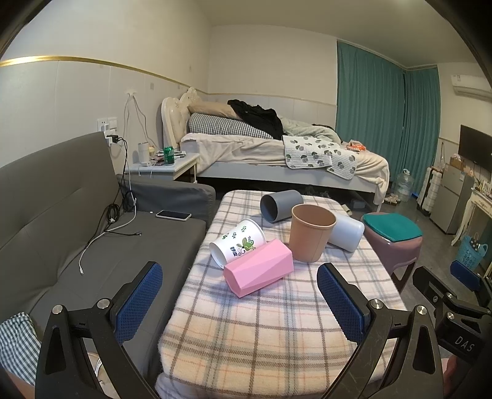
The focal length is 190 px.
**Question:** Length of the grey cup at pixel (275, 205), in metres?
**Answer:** Around 0.115 m, longest side.

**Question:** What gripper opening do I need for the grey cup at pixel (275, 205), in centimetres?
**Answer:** Roughly 6.7 cm.

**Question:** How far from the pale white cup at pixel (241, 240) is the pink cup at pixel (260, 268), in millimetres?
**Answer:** Approximately 67 mm.

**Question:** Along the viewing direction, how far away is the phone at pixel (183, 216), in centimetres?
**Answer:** That's 86.4 cm.

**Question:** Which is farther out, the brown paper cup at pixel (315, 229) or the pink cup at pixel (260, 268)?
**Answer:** The brown paper cup sits farther back.

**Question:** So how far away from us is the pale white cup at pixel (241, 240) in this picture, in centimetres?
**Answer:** Looks like 31.2 cm.

